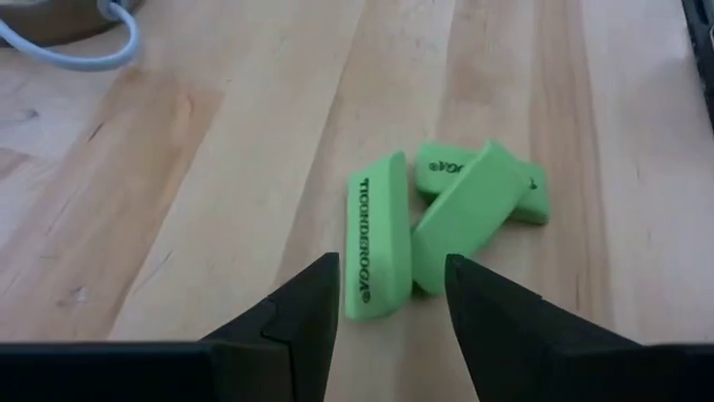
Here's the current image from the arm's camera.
### Calculate the end-effector-frame translation, excluding approach, that aligns the gripper with the green eraser block at 377,261. Give it in m.
0.005 metres to the left, then 0.001 metres up

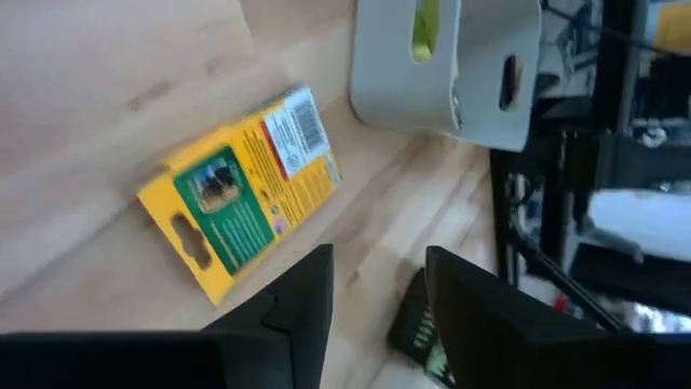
### Calculate the end-effector-frame translation, excluding approach, that aligns the gripper with the yellow-and-green Crayola crayon box at 245,183.
a: 0.064 metres to the right, then 0.000 metres up
b: 0.064 metres to the left, then 0.000 metres up
b

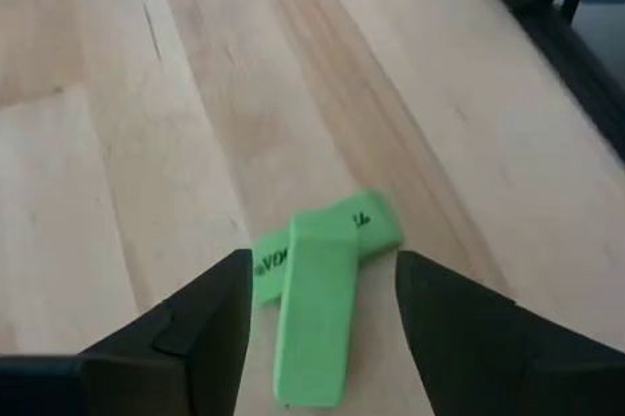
### Calculate the end-effector-frame translation, excluding approach, that aligns the gripper with the green eraser block at 317,301.
a: 0.000 metres to the left, then 0.022 metres down
b: 0.000 metres to the left, then 0.022 metres up
a

